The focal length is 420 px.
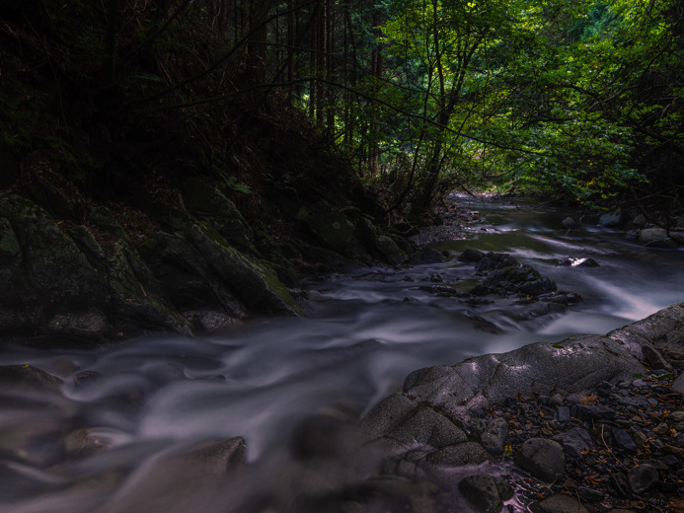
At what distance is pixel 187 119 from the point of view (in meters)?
5.89

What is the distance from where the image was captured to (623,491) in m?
2.23

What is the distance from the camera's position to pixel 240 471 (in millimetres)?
2709

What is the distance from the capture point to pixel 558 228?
14202 mm

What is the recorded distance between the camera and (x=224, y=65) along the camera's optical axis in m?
7.25

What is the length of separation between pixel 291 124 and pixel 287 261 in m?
3.29

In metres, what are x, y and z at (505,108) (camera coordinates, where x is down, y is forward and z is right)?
(-3.47, 10.21, 3.84)

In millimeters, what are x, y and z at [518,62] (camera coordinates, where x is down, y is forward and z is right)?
(-4051, 9169, 3694)

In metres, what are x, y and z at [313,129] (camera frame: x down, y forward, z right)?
(-2.68, 9.01, -0.63)

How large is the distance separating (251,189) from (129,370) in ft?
11.4

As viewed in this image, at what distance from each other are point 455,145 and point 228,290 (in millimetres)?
5940

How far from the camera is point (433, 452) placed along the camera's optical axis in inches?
104

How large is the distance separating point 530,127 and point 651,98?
3.24 m

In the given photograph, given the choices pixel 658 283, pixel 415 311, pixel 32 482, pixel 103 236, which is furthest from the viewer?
pixel 658 283

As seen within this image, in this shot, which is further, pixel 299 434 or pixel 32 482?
pixel 299 434

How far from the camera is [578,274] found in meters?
8.92

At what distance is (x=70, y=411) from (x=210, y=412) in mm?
1052

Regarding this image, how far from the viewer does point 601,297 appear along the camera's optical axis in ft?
24.4

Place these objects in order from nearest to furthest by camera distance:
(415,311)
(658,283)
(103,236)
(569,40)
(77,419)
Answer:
(77,419) < (103,236) < (415,311) < (658,283) < (569,40)

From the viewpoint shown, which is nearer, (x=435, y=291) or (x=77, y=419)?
(x=77, y=419)

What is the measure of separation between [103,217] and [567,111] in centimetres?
836

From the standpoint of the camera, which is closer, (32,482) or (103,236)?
(32,482)

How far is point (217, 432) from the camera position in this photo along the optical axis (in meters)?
3.17
